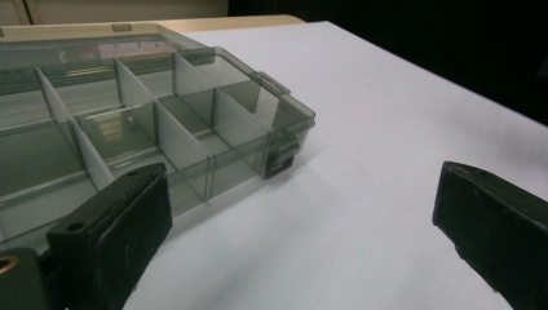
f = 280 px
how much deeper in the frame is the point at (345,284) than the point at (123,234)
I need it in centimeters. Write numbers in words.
Ten centimetres
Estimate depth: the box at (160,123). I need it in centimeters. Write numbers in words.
Nineteen centimetres
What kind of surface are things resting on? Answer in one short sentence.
They are resting on a smooth white surface that looks like a tabletop.
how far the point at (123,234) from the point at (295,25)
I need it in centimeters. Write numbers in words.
Fifty-three centimetres
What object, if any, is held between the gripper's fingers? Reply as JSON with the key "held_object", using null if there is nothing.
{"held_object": null}
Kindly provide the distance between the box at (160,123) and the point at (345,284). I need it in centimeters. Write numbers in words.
Sixteen centimetres
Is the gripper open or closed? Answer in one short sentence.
The gripper is open.
